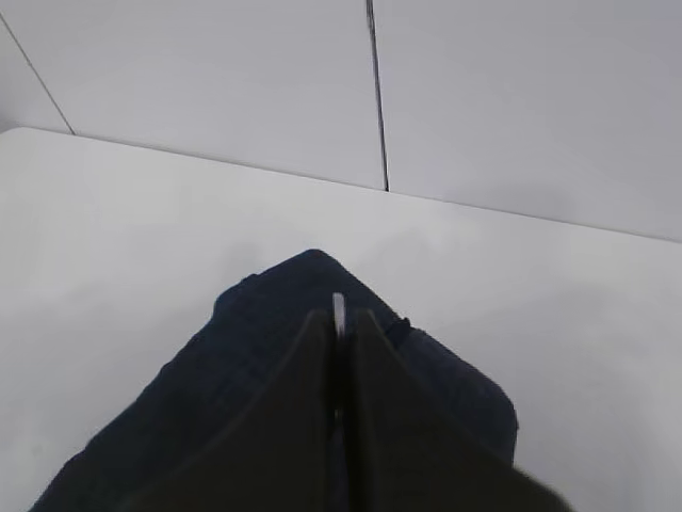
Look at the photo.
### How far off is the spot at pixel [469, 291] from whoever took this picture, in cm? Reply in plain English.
Maybe 43.3 cm.

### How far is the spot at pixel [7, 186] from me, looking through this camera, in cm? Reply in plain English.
It's 64.5 cm away.

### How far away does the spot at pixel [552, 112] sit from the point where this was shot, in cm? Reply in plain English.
Maybe 40.3 cm.

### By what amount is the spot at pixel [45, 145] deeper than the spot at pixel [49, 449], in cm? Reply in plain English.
Looks like 30.0 cm.

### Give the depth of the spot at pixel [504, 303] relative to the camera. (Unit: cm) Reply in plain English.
42.0 cm from the camera.

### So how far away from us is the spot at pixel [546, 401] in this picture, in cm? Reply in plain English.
About 35.8 cm.

